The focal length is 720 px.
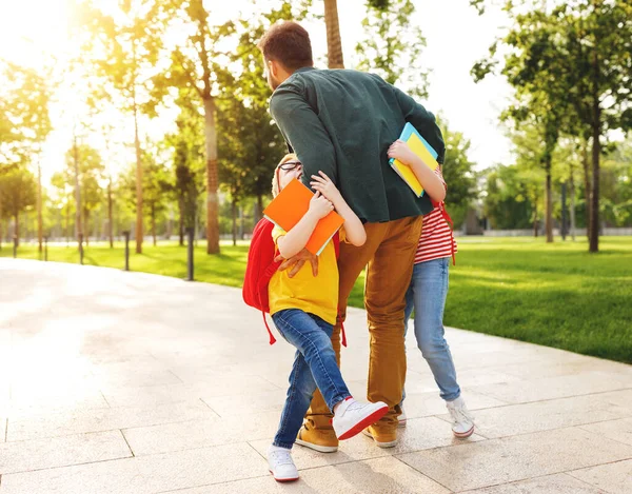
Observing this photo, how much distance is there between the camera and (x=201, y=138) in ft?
107

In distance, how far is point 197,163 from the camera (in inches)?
1359

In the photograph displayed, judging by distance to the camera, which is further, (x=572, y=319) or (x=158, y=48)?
(x=158, y=48)

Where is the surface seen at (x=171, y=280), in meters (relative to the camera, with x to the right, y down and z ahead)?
(-3.02, 0.70, 15.00)

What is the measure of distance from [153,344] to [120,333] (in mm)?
866

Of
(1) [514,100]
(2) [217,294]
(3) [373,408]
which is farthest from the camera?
(1) [514,100]

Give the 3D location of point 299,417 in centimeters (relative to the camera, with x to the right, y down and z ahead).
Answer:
(-7, 74, 310)

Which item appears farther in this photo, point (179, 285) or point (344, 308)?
point (179, 285)

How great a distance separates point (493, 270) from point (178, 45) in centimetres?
1341

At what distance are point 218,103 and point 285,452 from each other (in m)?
35.3

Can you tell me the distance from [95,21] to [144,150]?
18303 millimetres

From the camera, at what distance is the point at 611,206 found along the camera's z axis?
70.6 m

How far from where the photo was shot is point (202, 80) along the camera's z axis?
2367 centimetres

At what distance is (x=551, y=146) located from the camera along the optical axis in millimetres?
20609

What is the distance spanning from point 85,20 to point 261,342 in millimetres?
17435

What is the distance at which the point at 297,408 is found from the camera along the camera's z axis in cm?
307

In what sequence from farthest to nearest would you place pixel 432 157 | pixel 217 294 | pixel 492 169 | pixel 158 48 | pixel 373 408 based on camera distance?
pixel 492 169, pixel 158 48, pixel 217 294, pixel 432 157, pixel 373 408

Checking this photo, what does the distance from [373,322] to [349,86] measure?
1.16 meters

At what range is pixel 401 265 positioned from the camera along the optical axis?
11.0 ft

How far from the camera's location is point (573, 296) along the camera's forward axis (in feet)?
29.3

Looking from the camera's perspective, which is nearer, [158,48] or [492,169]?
[158,48]

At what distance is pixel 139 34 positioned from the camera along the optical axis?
21.4 meters

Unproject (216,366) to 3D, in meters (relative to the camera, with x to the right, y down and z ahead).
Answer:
(-0.78, 0.93, 5.62)
